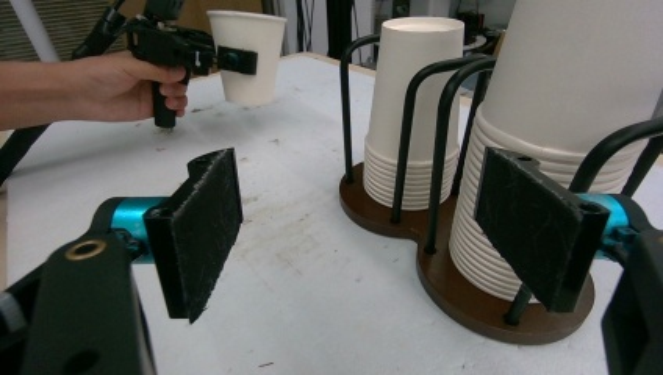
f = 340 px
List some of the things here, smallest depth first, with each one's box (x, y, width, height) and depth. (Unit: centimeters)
- stack of paper cups: [450, 0, 213, 300]; 13.4 cm
- stack of paper cups: [364, 17, 100, 194]; 21.0 cm

